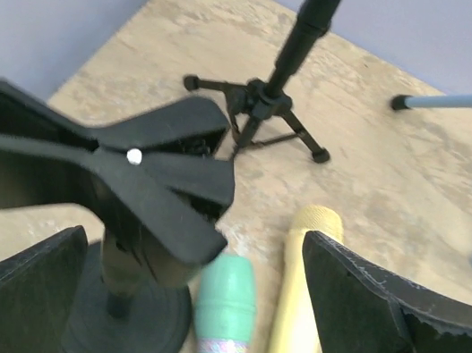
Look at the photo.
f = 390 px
Query: Shifting the gripper to the camera's right: is that moving closer to the yellow microphone at 293,345?
Result: Yes.
Query: If the yellow microphone at 293,345 were removed, would the number of items to the left of the gripper, from the camera's view, go down?
Result: No.
